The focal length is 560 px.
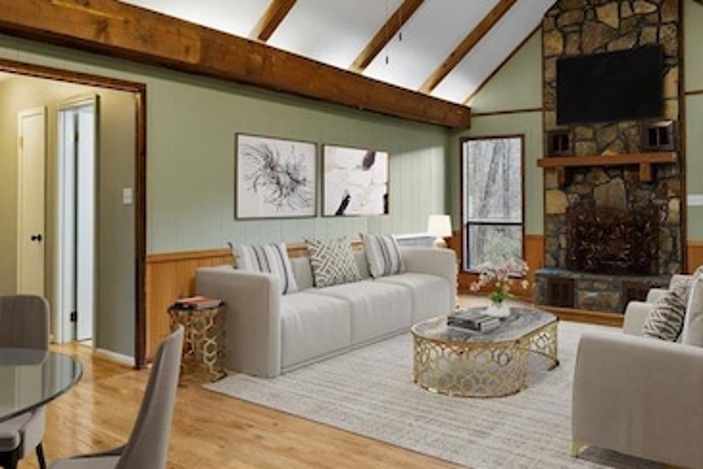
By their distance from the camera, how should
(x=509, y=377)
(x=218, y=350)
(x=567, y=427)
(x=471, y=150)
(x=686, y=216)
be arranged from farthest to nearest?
(x=471, y=150) > (x=686, y=216) > (x=218, y=350) > (x=509, y=377) > (x=567, y=427)

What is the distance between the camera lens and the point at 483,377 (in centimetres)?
375

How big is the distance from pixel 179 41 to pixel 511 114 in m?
4.46

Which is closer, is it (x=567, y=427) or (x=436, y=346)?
(x=567, y=427)

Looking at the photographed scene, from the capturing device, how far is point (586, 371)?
2.61 metres

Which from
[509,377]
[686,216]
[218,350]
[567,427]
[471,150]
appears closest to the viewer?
[567,427]

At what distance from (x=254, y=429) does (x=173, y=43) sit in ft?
9.33

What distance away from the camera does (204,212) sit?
5.07 m

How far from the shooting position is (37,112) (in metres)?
5.84

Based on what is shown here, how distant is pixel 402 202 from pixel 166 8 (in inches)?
144

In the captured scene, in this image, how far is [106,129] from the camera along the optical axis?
199 inches

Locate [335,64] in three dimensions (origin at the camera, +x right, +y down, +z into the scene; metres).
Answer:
(-0.13, -1.76, 5.82)

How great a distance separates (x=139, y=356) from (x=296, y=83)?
2660 mm

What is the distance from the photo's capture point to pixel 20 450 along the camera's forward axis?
8.03ft

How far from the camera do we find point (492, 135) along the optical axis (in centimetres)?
750

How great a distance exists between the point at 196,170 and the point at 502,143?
421cm

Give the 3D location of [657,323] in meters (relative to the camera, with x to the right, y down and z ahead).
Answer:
(1.55, 0.45, 2.64)

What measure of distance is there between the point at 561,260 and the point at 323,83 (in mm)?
3636

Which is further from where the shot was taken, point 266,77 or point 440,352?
point 266,77

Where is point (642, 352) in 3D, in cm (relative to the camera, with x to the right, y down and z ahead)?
(134, 55, 242)

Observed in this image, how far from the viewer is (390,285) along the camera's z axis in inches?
211

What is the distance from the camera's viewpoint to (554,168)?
6765mm

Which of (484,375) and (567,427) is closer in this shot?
(567,427)
